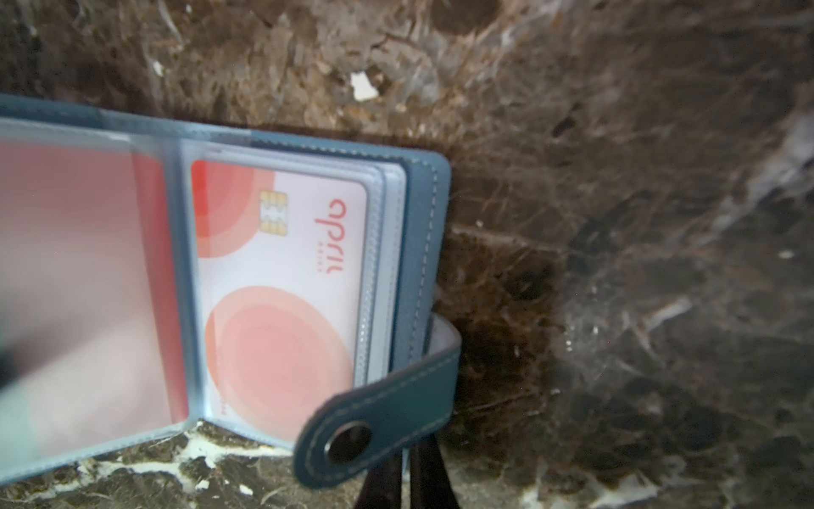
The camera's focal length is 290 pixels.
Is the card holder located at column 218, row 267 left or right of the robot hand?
left
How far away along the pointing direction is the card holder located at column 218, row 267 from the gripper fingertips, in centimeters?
1.6
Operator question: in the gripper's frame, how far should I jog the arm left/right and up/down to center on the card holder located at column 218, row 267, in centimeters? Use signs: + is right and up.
(-5.5, 4.8)
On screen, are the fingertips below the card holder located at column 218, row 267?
yes
